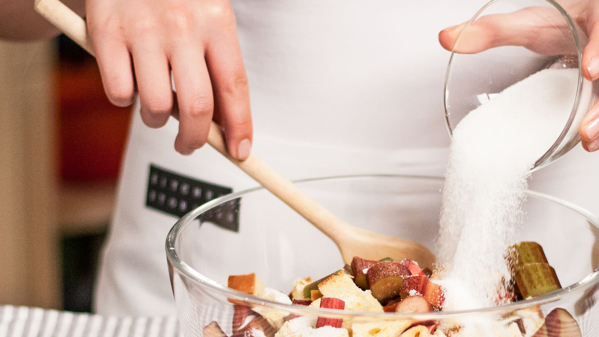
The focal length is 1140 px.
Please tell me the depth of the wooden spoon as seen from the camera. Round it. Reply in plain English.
I'd estimate 70 centimeters.
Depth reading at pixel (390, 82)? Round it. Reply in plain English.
It's roughly 82 centimeters from the lens.
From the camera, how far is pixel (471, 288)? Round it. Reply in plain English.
Looks like 65 centimeters.
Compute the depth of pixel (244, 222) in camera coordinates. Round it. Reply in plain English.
Around 71 centimeters.
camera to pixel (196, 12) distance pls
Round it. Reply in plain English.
The camera is 65 centimeters from pixel (196, 12).
